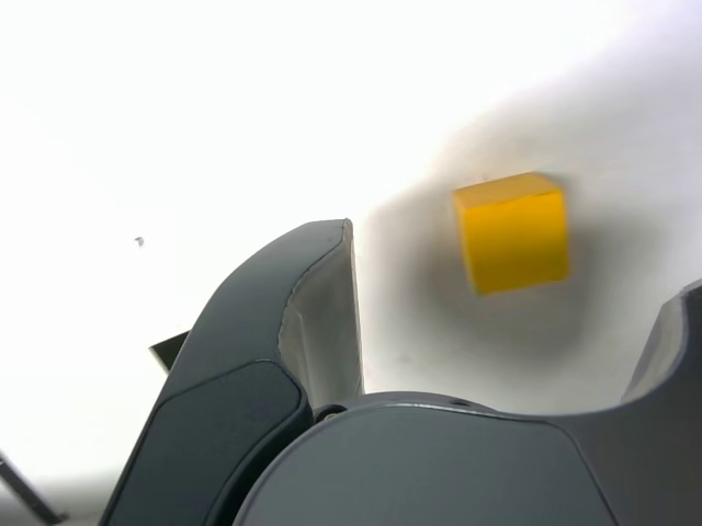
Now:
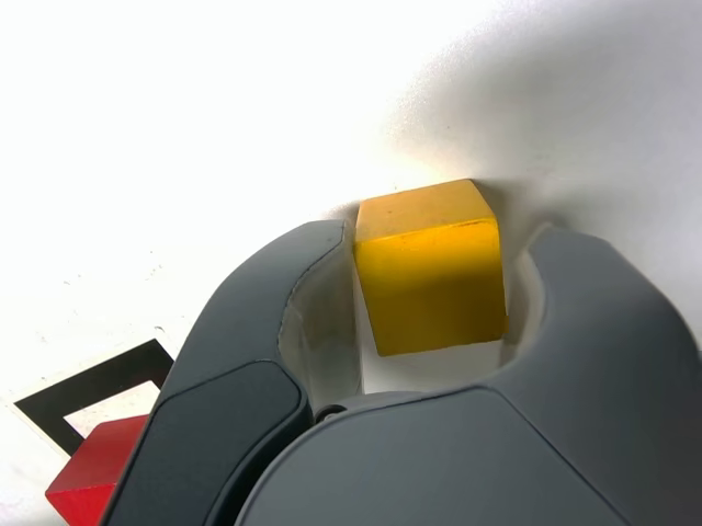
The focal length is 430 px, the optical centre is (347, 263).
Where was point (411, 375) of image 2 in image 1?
[482, 331]
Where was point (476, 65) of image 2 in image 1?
[552, 93]
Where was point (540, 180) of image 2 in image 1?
[592, 177]
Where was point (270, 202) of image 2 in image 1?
[390, 185]
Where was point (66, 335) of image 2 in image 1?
[206, 289]
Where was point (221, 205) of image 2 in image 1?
[352, 187]
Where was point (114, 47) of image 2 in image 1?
[294, 69]
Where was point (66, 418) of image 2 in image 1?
hidden
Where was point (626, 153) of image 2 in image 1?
[656, 159]
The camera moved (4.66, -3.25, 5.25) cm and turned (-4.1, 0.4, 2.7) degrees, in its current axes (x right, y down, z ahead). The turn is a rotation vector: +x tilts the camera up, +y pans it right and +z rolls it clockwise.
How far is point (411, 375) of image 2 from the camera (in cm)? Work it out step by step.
Match in image 1: (482, 331)
Lens distortion: small
With the camera's turn undone = (482, 331) rotated by (4.1, -0.4, -2.7) degrees = (480, 293)
Parallax in y = 293 - 375 = -82 px
Pixels from centre = 293 - 263 = 30 px
Depth = (focal length * move down - pixels from centre * move ahead) / parallax = (430 * (-3.25) - 30 * 5.25) / (-82) = (-1397.5 - 157.5) / (-82) = -1555 / (-82) = 19.0 cm
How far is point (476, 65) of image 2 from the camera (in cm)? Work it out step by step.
Match in image 1: (552, 93)
Lens distortion: small
With the camera's turn undone = (552, 93) rotated by (4.1, -0.4, -2.7) degrees = (546, 47)
Parallax in x = 546 - 476 = 70 px
Pixels from centre = 546 - 347 = 199 px
Depth = (focal length * move right - pixels from centre * move ahead) / parallax = (430 * 4.66 - 199 * 5.25) / 70 = (2003.8 - 1044.75) / 70 = 959.05 / 70 = 13.7 cm
